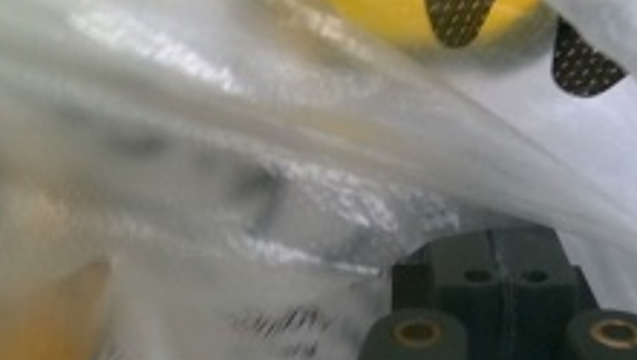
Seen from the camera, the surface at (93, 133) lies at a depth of 13.0 centimeters.
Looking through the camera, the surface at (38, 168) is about 12.9 centimeters away.
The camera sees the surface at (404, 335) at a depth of 7.2 centimeters.
